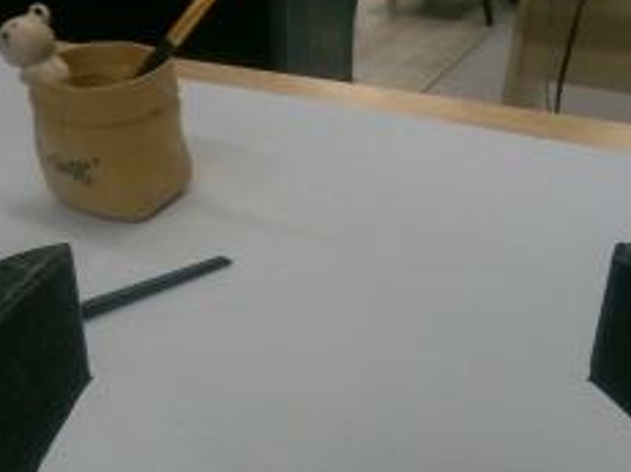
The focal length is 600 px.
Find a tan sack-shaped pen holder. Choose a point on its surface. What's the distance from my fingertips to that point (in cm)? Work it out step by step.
Where the fingertips would meet: at (343, 323), depth ~ 11.2 cm
Tan sack-shaped pen holder: at (107, 115), depth ~ 29.1 cm
Forward = object depth - fingertip depth = 29.1 - 11.2 = 17.9 cm
Right of the fingertips ~ -10.2 cm
Down from the fingertips ~ -9.2 cm
Straight-line distance = sqrt(forward**2 + right**2 + down**2) = sqrt(17.9**2 + (-10.2)**2 + (-9.2)**2) = 22.6 cm
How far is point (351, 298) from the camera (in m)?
0.272
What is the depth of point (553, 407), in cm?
21.7
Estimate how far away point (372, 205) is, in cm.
33.6
